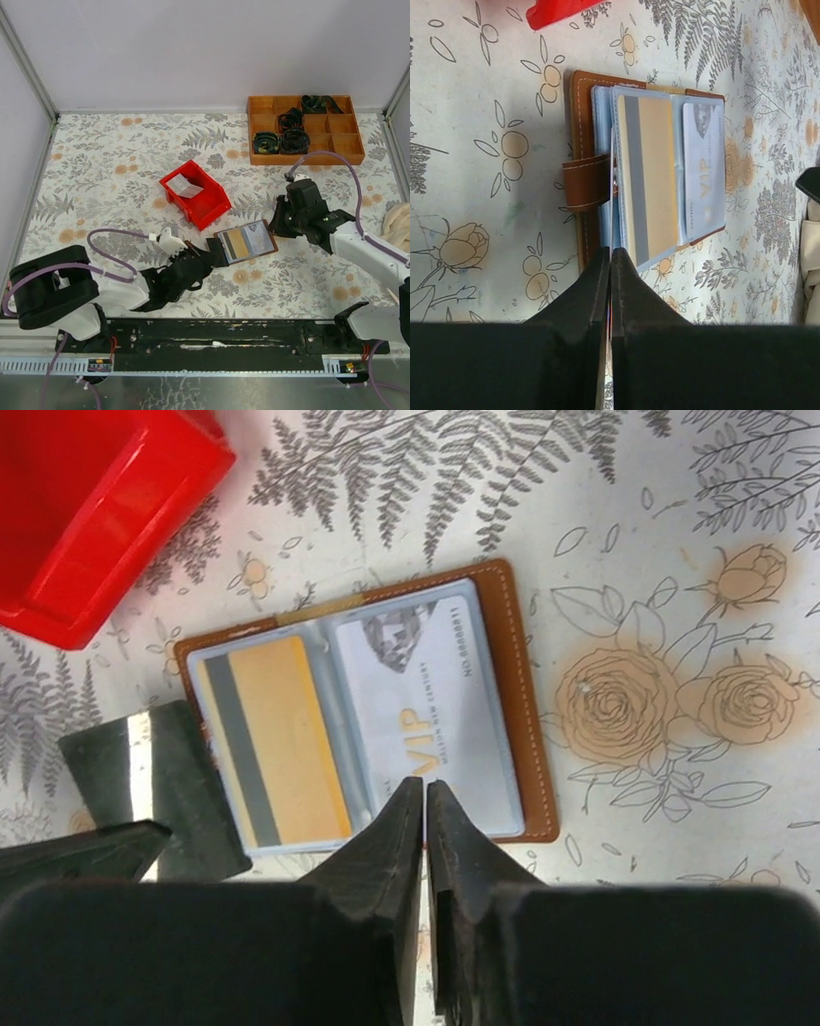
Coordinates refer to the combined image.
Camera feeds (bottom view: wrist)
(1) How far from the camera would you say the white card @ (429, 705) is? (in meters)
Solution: Roughly 0.203 m from the viewpoint.
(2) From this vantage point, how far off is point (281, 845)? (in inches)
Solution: Depth: 9.5 in.
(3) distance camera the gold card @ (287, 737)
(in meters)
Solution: It's about 0.229 m away.
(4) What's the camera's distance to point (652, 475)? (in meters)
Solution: Approximately 0.170 m.
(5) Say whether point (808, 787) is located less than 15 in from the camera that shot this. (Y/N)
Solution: Y
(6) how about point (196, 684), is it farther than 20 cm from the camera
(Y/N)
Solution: Y
